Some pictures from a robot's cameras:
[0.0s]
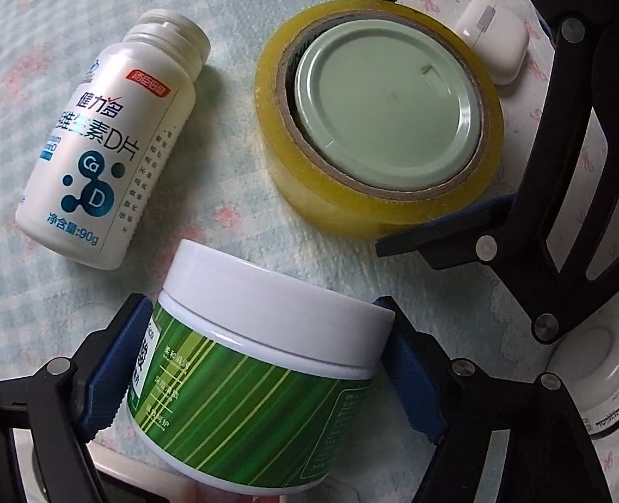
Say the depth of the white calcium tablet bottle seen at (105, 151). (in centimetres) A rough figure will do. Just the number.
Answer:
9
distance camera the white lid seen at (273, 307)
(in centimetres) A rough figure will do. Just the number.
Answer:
7
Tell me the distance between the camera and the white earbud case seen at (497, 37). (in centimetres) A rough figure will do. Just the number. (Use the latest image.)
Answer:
13
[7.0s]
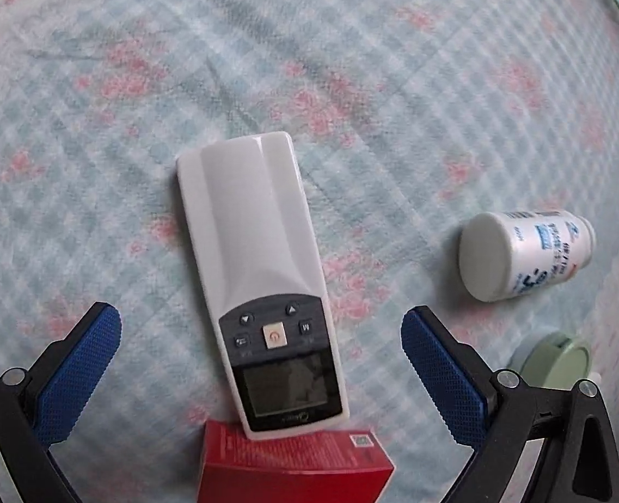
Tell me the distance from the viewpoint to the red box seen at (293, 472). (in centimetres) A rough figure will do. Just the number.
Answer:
14
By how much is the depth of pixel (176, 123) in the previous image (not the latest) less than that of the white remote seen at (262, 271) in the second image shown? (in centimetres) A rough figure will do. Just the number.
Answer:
4
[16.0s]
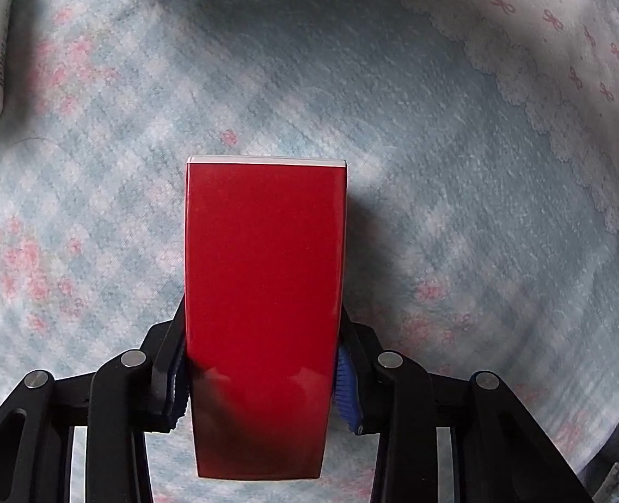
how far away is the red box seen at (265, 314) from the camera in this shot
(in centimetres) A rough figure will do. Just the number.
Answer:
8
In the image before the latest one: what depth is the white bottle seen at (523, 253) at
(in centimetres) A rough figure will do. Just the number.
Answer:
15
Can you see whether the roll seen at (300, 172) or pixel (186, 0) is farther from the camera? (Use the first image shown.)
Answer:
pixel (186, 0)
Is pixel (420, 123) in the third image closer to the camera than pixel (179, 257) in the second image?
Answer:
Yes
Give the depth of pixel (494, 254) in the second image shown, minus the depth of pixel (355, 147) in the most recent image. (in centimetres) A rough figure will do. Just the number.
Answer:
4
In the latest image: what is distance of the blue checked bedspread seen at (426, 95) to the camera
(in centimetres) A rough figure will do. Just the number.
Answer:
12
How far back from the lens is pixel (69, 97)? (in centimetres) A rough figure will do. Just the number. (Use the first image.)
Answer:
13
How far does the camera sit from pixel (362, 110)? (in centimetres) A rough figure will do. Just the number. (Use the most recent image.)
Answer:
11
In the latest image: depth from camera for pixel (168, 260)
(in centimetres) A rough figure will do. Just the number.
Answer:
11
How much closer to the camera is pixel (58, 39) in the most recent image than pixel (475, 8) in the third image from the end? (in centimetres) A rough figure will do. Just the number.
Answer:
5
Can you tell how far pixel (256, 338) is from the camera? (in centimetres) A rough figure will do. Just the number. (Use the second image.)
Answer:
15
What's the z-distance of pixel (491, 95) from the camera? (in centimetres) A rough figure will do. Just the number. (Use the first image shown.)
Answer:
11
